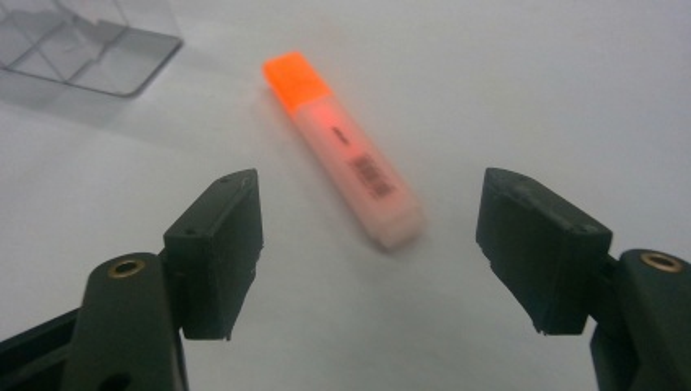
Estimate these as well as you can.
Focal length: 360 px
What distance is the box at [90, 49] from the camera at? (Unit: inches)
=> 6.7 in
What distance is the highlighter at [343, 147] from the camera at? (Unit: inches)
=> 6.2 in
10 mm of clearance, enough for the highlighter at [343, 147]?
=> nope
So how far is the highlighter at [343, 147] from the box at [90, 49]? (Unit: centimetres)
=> 13.3 cm
